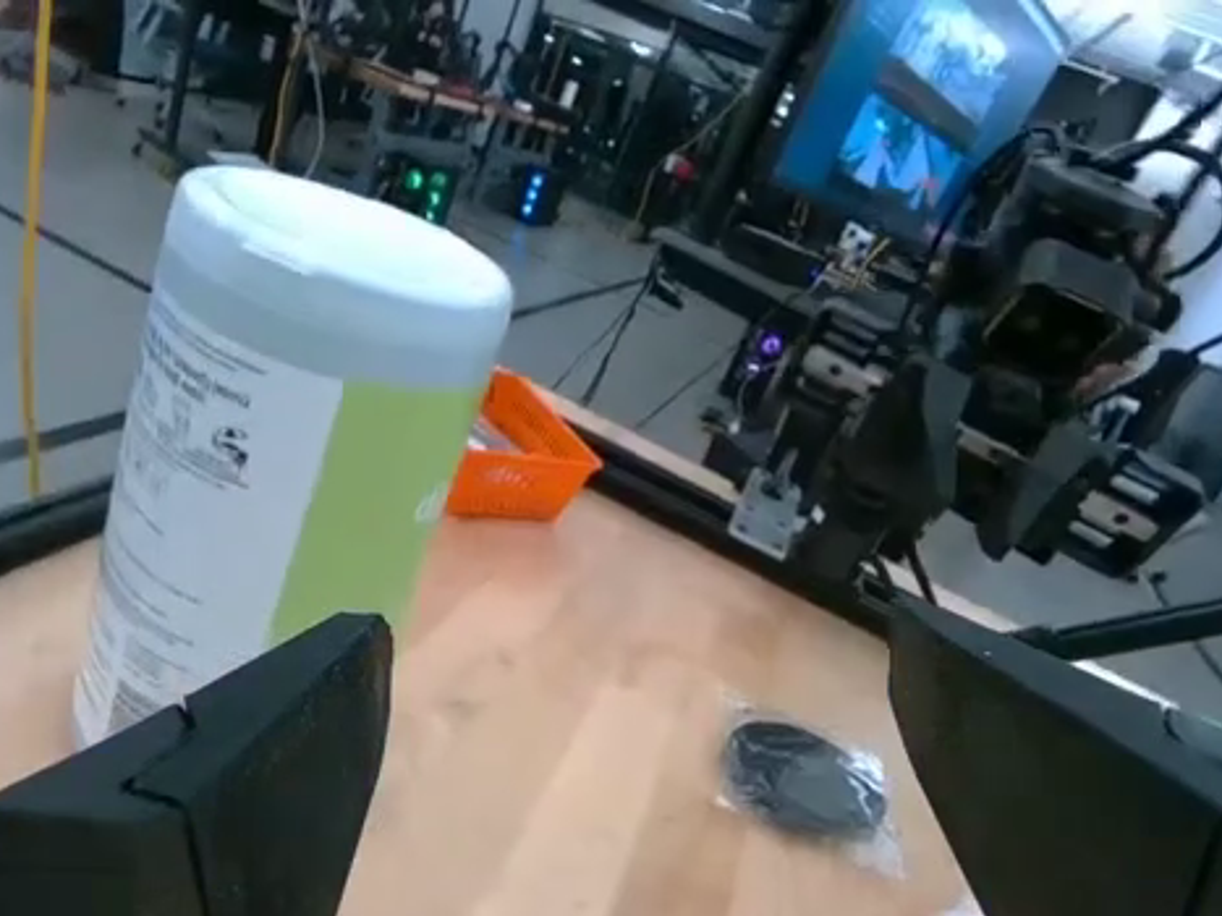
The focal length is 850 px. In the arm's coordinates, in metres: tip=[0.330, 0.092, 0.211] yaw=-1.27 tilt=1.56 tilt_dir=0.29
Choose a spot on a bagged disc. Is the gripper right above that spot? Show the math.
Bagged disc: pixel (809, 781)
Going straight down, the gripper lands: below the picture
Gap right in the picture ≈ 0.208 m
Gap up in the picture ≈ 0.277 m
Picture right, in the arm's axes = (cos(yaw), sin(yaw)) = (cos(-1.27), sin(-1.27)) = (0.296, -0.955)
Picture up, in the arm's axes = (-sin(yaw), cos(yaw)) = (0.955, 0.296)
Move = gap right × picture right + gap up × picture up = 0.208 × (0.296, -0.955) + 0.277 × (0.955, 0.296) = (0.326, -0.117) m
Goal = tip + move = (0.330, 0.092) + (0.326, -0.117) = (0.656, -0.025) m
Distance to move = √(0.326² + (-0.117)²) = 0.346 m
Lined up (within 0.02 m)? 0.346 ≥ 0.02, so no
